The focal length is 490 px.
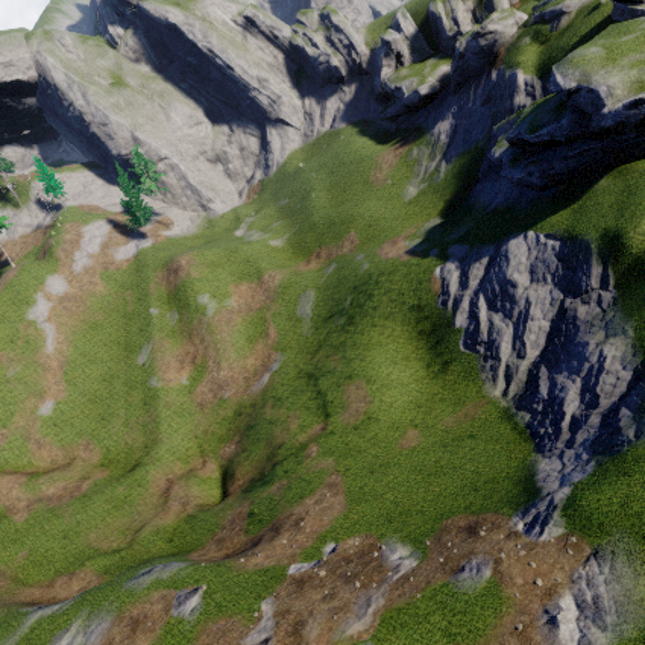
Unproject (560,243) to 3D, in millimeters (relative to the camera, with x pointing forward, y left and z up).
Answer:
(33784, -15231, 5087)

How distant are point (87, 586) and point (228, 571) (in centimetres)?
1230

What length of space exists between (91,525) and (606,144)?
45.8m

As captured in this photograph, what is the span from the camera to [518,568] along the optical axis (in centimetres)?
1957

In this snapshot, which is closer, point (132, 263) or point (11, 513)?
point (11, 513)

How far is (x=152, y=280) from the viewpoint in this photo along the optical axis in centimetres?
5952

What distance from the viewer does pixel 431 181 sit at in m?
54.4

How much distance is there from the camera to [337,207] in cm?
6061

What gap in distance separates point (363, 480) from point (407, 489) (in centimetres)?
309

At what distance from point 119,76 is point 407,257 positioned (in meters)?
61.4

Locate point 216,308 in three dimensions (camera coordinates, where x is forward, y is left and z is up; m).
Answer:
(53.21, 12.09, 1.49)

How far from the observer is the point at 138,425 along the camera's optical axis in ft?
151

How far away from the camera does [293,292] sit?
52.4 meters

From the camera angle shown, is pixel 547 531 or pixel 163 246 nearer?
pixel 547 531

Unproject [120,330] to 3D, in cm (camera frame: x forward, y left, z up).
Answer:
(5589, 2442, -92)

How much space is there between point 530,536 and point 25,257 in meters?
70.2

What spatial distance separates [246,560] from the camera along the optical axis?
84.7ft

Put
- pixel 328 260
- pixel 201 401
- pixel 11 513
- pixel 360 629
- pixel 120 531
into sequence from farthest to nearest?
pixel 328 260
pixel 201 401
pixel 11 513
pixel 120 531
pixel 360 629

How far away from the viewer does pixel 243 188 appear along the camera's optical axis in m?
77.3

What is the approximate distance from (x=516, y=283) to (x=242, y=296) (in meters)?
29.8

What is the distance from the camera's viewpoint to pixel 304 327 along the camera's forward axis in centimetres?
4875

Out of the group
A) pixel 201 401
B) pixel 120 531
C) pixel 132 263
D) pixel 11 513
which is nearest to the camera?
pixel 120 531
